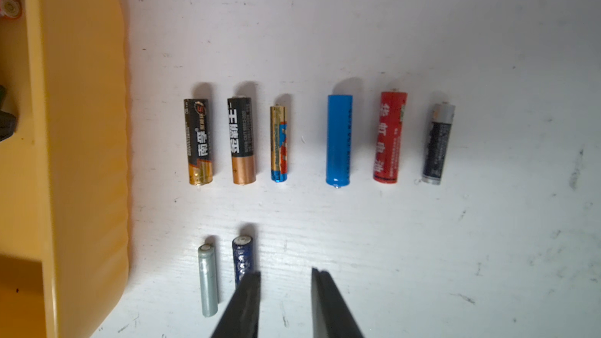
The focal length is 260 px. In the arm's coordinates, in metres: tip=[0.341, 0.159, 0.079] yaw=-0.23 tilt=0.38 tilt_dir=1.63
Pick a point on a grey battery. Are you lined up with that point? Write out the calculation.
Grey battery: pixel (444, 112)
Spot straight below the gripper: (294, 213)
Gap right in the image ≈ 0.080 m
Gap up in the image ≈ 0.060 m
Image right, in the arm's axes = (cos(yaw), sin(yaw)) = (cos(-0.23), sin(-0.23)) = (0.974, -0.228)
Image up, in the arm's axes = (-sin(yaw), cos(yaw)) = (0.228, 0.974)
Move = gap right × image right + gap up × image up = 0.080 × (0.974, -0.228) + 0.060 × (0.228, 0.974) = (0.092, 0.040) m
Goal = tip + move = (0.341, 0.159) + (0.092, 0.040) = (0.433, 0.199) m
Length of the move = √(0.092² + 0.040²) = 0.100 m
Lined up (within 0.02 m)? 0.100 ≥ 0.02, so no
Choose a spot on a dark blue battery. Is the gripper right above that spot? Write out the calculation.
Dark blue battery: pixel (339, 102)
Spot straight below the gripper: (294, 213)
Gap right in the image ≈ 0.025 m
Gap up in the image ≈ 0.064 m
Image right, in the arm's axes = (cos(yaw), sin(yaw)) = (cos(-0.23), sin(-0.23)) = (0.974, -0.228)
Image up, in the arm's axes = (-sin(yaw), cos(yaw)) = (0.228, 0.974)
Move = gap right × image right + gap up × image up = 0.025 × (0.974, -0.228) + 0.064 × (0.228, 0.974) = (0.039, 0.057) m
Goal = tip + move = (0.341, 0.159) + (0.039, 0.057) = (0.380, 0.216) m
Length of the move = √(0.039² + 0.057²) = 0.069 m
Lined up (within 0.02 m)? 0.069 ≥ 0.02, so no
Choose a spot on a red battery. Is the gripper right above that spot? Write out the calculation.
Red battery: pixel (393, 99)
Spot straight below the gripper: (294, 213)
Gap right in the image ≈ 0.052 m
Gap up in the image ≈ 0.067 m
Image right, in the arm's axes = (cos(yaw), sin(yaw)) = (cos(-0.23), sin(-0.23)) = (0.974, -0.228)
Image up, in the arm's axes = (-sin(yaw), cos(yaw)) = (0.228, 0.974)
Move = gap right × image right + gap up × image up = 0.052 × (0.974, -0.228) + 0.067 × (0.228, 0.974) = (0.066, 0.053) m
Goal = tip + move = (0.341, 0.159) + (0.066, 0.053) = (0.407, 0.212) m
Length of the move = √(0.066² + 0.053²) = 0.085 m
Lined up (within 0.02 m)? 0.085 ≥ 0.02, so no
